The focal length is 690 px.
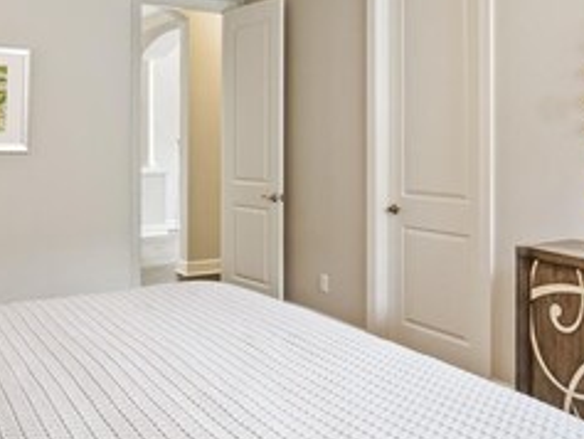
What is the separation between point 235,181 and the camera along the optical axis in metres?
5.09

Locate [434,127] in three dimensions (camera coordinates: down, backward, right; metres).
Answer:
(-0.49, -3.60, 0.74)

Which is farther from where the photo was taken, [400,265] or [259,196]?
[259,196]

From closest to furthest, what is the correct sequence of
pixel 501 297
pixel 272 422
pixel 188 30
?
pixel 272 422 < pixel 501 297 < pixel 188 30

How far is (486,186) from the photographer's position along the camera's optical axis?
322 cm

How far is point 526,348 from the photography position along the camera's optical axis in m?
2.68

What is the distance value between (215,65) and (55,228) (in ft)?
10.6

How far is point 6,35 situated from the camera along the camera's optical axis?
3.35 m

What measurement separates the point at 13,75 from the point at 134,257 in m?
1.18

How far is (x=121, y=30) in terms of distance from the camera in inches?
142

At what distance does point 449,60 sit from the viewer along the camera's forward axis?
3479 millimetres

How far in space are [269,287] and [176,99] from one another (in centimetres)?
410

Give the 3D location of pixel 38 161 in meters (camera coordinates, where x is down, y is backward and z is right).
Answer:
(-0.31, -3.51, -1.31)

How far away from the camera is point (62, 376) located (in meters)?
1.62

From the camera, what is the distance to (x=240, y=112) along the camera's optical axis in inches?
196

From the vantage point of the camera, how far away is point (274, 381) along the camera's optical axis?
158 cm

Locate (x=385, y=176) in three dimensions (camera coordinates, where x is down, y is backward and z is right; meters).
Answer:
(-0.26, -3.91, 0.52)

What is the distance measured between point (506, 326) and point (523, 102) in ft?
3.35

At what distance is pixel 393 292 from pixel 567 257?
1.54m

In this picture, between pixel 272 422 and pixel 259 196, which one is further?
pixel 259 196

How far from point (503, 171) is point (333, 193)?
1.35m

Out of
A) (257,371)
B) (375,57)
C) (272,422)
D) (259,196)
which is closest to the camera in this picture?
(272,422)

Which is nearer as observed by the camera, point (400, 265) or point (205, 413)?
point (205, 413)
